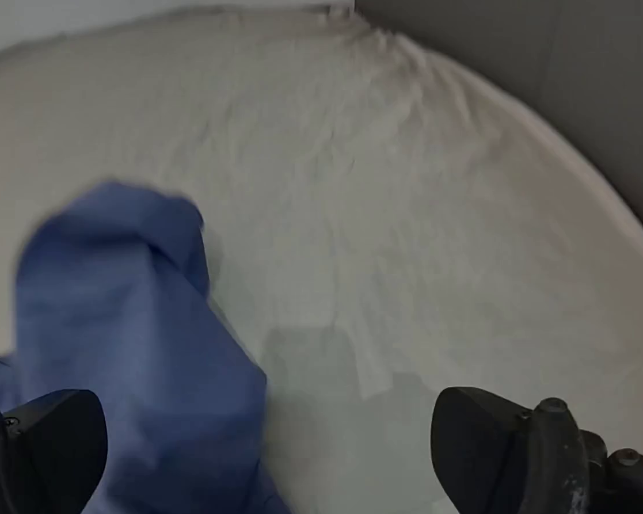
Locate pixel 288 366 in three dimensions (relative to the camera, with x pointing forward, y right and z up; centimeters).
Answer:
(15.5, -1.5, -5.4)

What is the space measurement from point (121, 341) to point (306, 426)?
4.67 inches

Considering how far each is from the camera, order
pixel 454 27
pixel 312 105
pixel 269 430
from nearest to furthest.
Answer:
pixel 269 430 < pixel 312 105 < pixel 454 27

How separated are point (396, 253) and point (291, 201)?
82mm

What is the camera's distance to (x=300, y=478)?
0.403 feet

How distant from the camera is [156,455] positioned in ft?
0.429

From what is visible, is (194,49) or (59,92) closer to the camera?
(59,92)

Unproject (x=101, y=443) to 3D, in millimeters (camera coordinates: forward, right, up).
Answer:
(97, -85, -78)

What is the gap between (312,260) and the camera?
0.656 ft

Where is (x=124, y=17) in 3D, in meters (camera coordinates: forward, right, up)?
(0.656, -0.553, 0.703)

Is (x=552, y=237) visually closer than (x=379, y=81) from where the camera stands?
Yes

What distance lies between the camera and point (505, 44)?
1.270 feet

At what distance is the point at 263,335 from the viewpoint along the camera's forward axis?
0.164 meters

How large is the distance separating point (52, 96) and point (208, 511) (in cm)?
54.4

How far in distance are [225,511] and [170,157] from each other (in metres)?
0.261

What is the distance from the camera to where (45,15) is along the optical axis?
53.2 cm

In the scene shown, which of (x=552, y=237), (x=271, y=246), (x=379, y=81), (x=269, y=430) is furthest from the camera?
(x=379, y=81)

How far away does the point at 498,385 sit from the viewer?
0.160 metres

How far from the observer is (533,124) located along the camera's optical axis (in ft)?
1.254

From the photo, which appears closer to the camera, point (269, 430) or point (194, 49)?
point (269, 430)

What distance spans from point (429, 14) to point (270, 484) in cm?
75.9

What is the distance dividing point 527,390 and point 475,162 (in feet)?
0.730

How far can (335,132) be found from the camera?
30.2 centimetres
